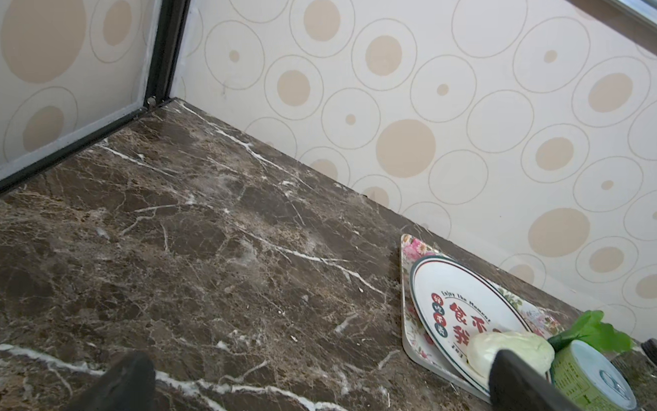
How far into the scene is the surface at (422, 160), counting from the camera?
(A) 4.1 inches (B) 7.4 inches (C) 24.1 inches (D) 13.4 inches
C
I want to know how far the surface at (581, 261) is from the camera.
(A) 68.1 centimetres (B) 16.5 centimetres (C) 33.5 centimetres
A
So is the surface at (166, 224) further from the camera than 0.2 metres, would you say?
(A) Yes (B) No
A
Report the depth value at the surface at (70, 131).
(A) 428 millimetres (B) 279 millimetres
A
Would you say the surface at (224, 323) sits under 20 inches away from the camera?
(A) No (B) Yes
B
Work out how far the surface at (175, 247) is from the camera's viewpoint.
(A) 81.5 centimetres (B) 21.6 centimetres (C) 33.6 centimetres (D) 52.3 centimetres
C
